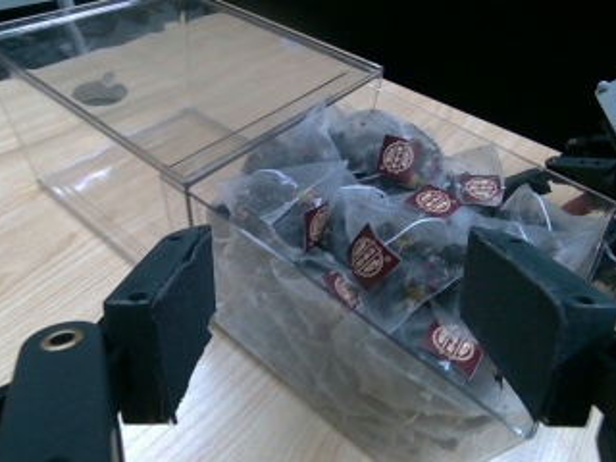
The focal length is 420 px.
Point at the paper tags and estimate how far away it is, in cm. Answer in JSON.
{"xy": [368, 256], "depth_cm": 16.0}
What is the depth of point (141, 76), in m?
0.333
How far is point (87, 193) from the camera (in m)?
0.250
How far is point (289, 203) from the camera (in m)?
0.173
